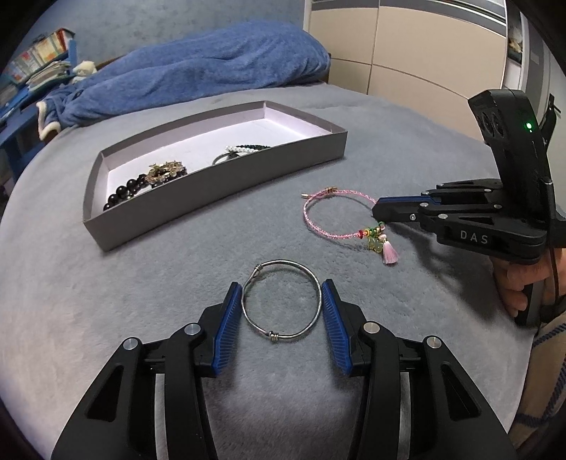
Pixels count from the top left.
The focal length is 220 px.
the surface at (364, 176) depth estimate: 23.3 centimeters
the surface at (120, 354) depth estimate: 5.5 centimeters
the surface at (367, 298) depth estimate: 12.5 centimeters
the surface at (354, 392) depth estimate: 8.4 centimeters
